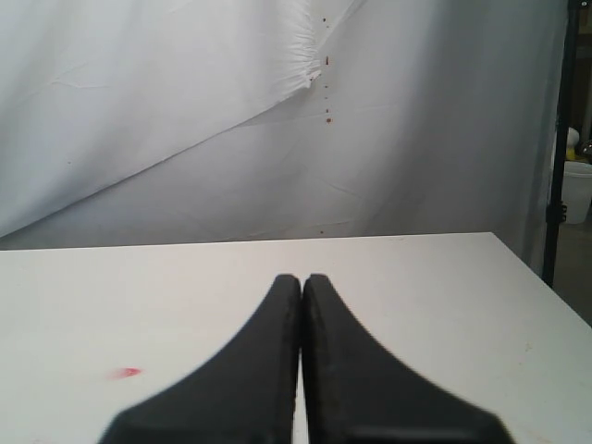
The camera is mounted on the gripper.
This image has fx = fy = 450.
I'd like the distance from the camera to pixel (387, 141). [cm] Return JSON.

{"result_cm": 92.8}

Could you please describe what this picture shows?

A mostly bare white tabletop with a reddish mark on it stands in front of a pale grey sheet-like backdrop, with a dark pointed gripper at the bottom and a black upright pole at the right.

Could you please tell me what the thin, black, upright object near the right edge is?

A black pole

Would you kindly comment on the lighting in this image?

The lighting is bright, and the white surface looks washed out in places.

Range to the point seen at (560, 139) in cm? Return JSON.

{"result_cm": 88.4}

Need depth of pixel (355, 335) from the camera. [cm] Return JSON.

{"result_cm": 8.5}

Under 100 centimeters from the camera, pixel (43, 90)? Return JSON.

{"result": true}

